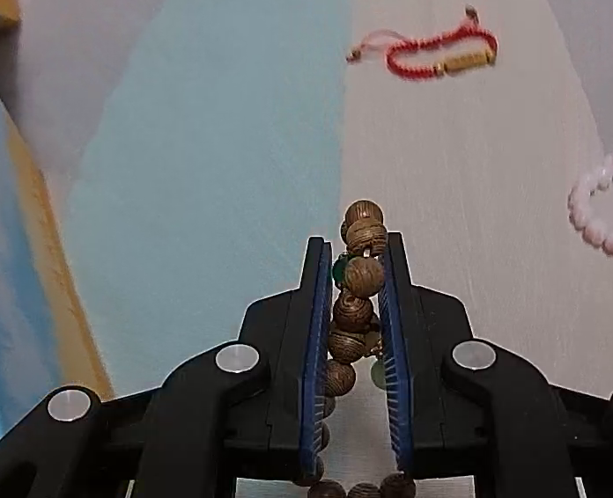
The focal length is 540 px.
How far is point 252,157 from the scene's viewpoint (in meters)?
0.285

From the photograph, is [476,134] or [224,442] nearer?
[224,442]

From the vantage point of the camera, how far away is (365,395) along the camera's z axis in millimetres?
220

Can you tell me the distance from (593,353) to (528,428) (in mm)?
182

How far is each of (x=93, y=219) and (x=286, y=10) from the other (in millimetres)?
202

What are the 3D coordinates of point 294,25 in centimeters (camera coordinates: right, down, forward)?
(-1.0, -15.0, 34.6)

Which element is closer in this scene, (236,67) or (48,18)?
(236,67)

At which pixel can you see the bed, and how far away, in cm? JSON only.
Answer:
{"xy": [225, 78], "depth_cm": 32.0}

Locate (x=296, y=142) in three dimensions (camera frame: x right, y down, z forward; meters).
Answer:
(-0.006, -0.057, 0.289)

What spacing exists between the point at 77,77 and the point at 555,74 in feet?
1.040

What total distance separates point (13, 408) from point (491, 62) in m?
0.313

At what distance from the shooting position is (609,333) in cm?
22.0

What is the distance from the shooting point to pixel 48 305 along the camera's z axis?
198 millimetres

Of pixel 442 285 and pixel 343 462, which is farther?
pixel 442 285

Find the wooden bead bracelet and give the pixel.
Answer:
(358, 298)

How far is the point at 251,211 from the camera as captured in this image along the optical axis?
0.268 meters

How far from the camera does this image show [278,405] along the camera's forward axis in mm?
79

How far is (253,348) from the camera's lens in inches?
3.33

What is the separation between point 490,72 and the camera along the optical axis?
30.7 cm
